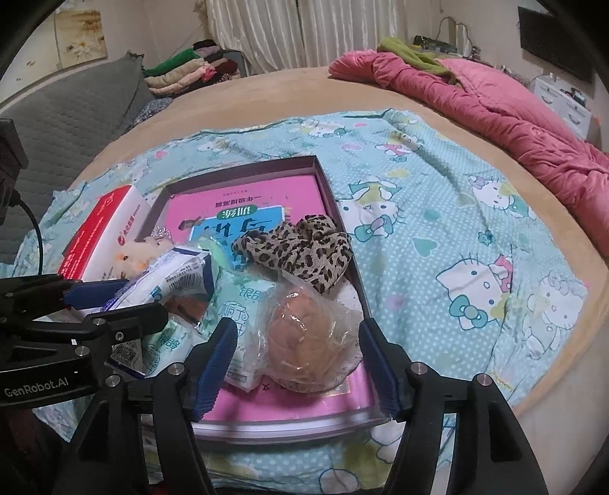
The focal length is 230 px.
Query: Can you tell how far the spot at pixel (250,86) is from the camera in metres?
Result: About 0.933 metres.
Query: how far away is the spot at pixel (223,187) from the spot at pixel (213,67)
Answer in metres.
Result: Just about 1.887 metres.
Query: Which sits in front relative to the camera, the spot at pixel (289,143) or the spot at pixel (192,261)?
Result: The spot at pixel (192,261) is nearer.
